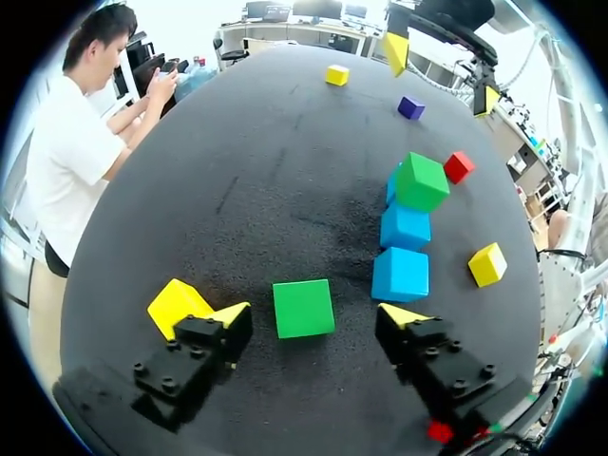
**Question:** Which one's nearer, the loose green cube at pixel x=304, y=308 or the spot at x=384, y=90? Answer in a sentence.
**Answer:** Out of the loose green cube at pixel x=304, y=308 and the spot at x=384, y=90, closest to the camera is the loose green cube at pixel x=304, y=308.

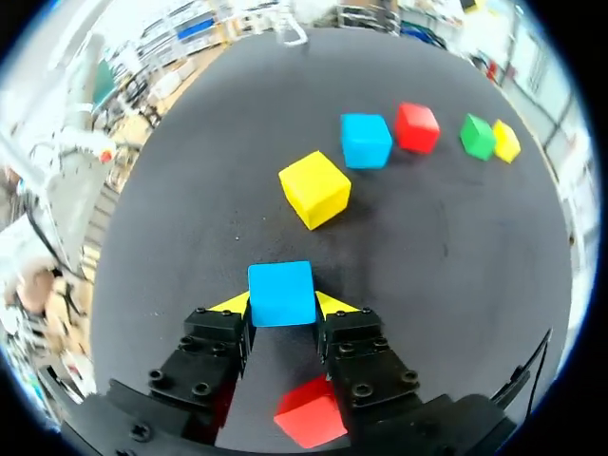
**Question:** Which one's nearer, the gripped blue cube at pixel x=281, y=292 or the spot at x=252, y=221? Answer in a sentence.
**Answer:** Out of the gripped blue cube at pixel x=281, y=292 and the spot at x=252, y=221, closest to the camera is the gripped blue cube at pixel x=281, y=292.

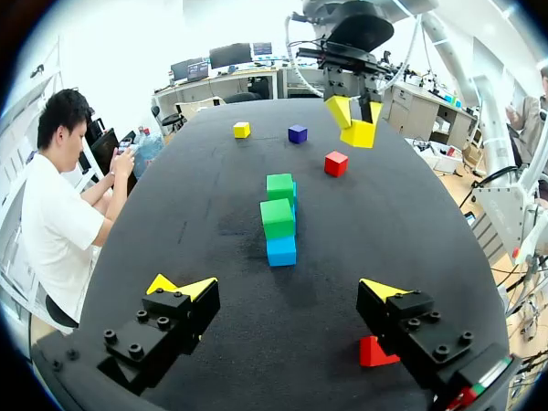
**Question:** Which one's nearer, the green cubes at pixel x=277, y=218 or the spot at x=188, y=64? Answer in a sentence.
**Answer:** Out of the green cubes at pixel x=277, y=218 and the spot at x=188, y=64, closest to the camera is the green cubes at pixel x=277, y=218.

